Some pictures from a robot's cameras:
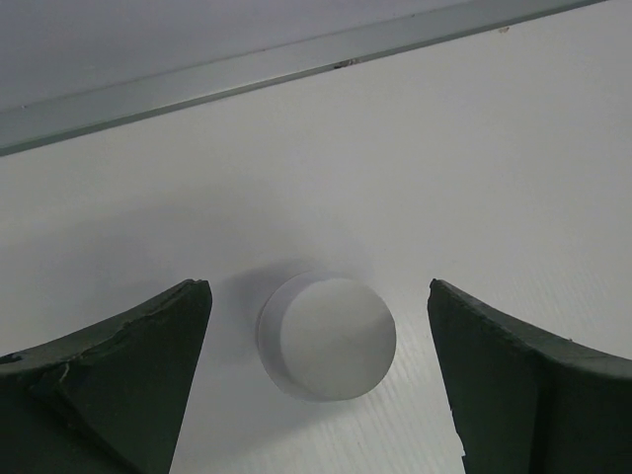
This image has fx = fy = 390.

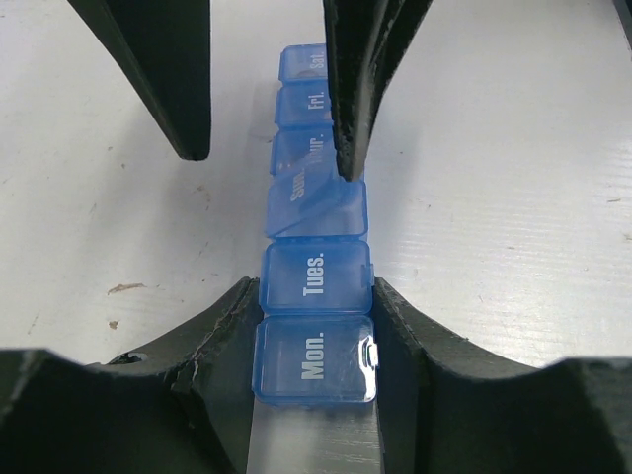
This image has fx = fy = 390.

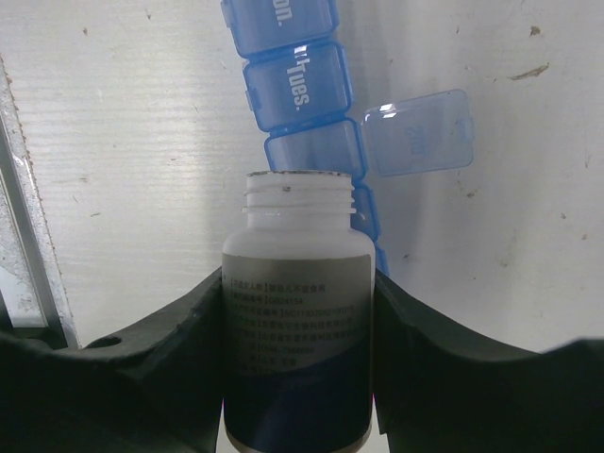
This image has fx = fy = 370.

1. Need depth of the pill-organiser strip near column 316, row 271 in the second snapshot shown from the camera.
approx. 5.4 inches
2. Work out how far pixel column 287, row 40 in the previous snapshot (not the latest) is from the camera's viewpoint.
approx. 9.3 inches
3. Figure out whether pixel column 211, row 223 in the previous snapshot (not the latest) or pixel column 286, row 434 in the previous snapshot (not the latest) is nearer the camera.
pixel column 286, row 434 in the previous snapshot (not the latest)
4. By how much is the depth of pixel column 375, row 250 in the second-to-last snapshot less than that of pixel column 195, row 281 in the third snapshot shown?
1.2 inches
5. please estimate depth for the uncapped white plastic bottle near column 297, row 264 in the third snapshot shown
approx. 3.9 inches
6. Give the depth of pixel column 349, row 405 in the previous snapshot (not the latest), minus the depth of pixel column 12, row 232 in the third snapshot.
-2.9 inches
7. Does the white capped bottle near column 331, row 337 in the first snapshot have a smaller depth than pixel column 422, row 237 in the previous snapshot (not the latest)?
yes
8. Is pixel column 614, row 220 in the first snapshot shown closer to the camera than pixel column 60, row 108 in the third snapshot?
no
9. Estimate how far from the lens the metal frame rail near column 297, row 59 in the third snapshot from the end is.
approx. 9.6 inches
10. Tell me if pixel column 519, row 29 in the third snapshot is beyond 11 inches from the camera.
no
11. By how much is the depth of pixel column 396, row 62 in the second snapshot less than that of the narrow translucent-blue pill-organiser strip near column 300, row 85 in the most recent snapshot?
0.8 inches
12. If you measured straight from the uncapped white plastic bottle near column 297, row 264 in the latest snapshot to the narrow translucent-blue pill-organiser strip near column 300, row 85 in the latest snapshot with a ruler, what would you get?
approx. 3.0 inches
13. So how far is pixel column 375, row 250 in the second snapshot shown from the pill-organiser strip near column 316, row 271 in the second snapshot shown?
approx. 1.5 inches
